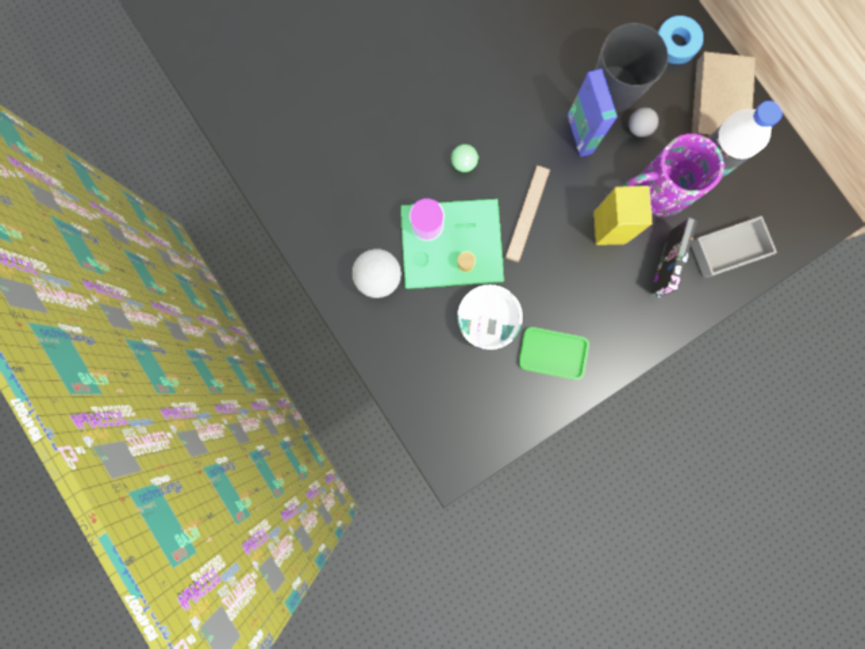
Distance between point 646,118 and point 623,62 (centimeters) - 10.9 cm
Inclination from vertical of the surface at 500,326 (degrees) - 90 deg
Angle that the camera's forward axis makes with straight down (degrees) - 6 deg
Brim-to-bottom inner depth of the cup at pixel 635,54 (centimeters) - 10.2 cm
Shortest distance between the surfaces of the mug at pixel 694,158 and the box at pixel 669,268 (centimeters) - 2.4 cm
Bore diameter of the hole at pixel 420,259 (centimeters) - 2.4 cm
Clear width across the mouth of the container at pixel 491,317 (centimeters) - 8.9 cm
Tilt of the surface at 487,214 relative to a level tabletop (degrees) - 0 deg
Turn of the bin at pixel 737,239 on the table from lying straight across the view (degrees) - 19 deg
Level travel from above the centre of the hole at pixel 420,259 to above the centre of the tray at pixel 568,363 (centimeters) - 24.7 cm
